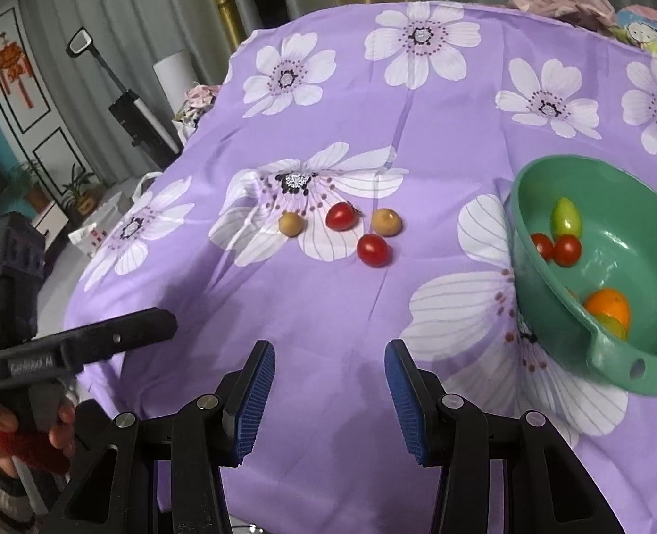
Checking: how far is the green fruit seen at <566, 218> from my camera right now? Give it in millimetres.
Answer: about 199 mm
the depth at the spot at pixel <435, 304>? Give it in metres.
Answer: about 0.21 m
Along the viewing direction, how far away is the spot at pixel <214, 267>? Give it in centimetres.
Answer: about 28 cm
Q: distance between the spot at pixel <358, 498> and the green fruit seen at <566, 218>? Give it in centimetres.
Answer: about 28 cm
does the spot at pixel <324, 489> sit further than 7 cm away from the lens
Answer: yes
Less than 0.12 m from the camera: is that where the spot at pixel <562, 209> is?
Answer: no
